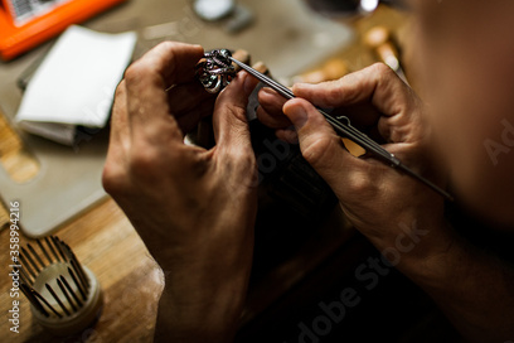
Question: What's the real length of the cup of tools, longest dimension, in cm?
Answer: 5.6

